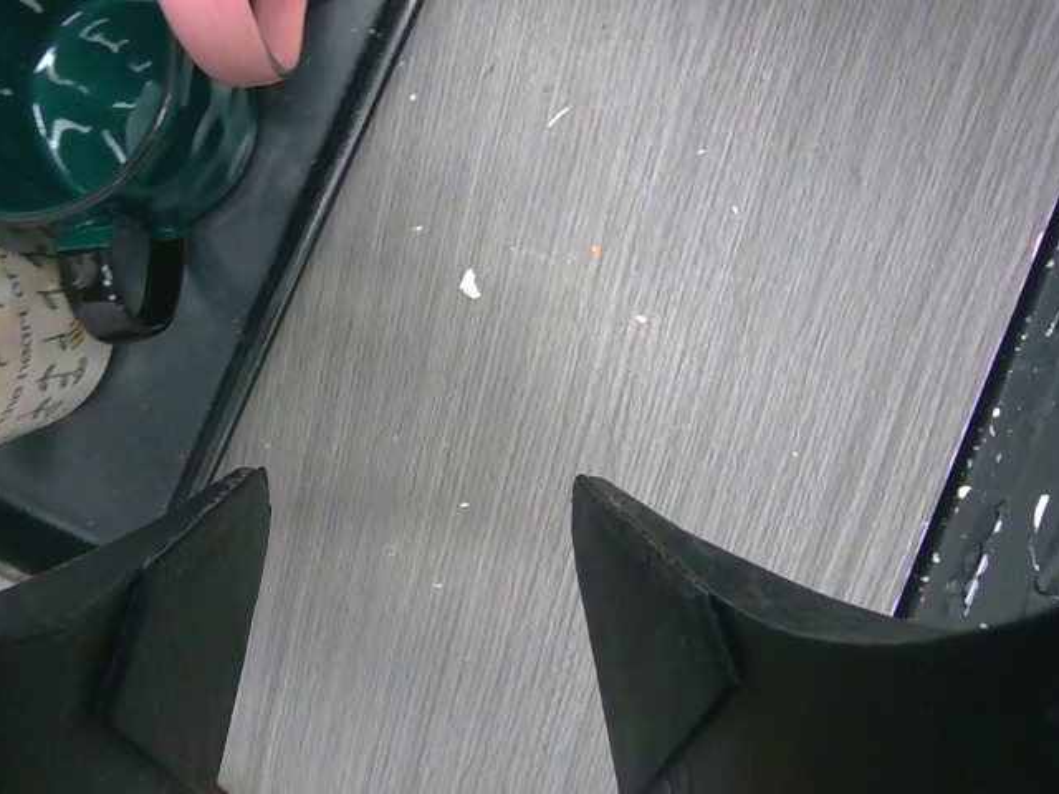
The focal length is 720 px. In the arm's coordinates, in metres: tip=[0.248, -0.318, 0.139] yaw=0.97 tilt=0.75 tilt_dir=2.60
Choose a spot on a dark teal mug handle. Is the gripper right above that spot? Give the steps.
Dark teal mug handle: at (111, 321)
Going straight down, the gripper lands at: (441, 409)
Offset right in the picture ≈ -0.088 m
Offset up in the picture ≈ 0.034 m
Picture right, in the arm's axes = (cos(yaw), sin(yaw)) = (cos(0.97), sin(0.97)) = (0.565, 0.825)
Picture up, in the arm's axes = (-sin(yaw), cos(yaw)) = (-0.825, 0.565)
Move = offset right * picture right + offset up * picture up = -0.088 * (0.565, 0.825) + 0.034 * (-0.825, 0.565) = (-0.078, -0.053) m
Target = tip + move = (0.248, -0.318) + (-0.078, -0.053) = (0.170, -0.371) m
Length of the move = sqrt((-0.078)^2 + (-0.053)^2) = 0.094 m
Lined up (within 0.02 m)? 0.094 >= 0.02, so no
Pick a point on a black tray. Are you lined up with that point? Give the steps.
Black tray: at (81, 480)
Going straight down, the gripper lands at: (441, 409)
Offset right in the picture ≈ -0.140 m
Offset up in the picture ≈ -0.028 m
Picture right, in the arm's axes = (cos(yaw), sin(yaw)) = (cos(0.97), sin(0.97)) = (0.565, 0.825)
Picture up, in the arm's axes = (-sin(yaw), cos(yaw)) = (-0.825, 0.565)
Move = offset right * picture right + offset up * picture up = -0.140 * (0.565, 0.825) + (-0.028) * (-0.825, 0.565) = (-0.056, -0.131) m
Target = tip + move = (0.248, -0.318) + (-0.056, -0.131) = (0.192, -0.449) m
Length of the move = sqrt((-0.056)^2 + (-0.131)^2) = 0.142 m
Lined up (within 0.02 m)? 0.142 >= 0.02, so no
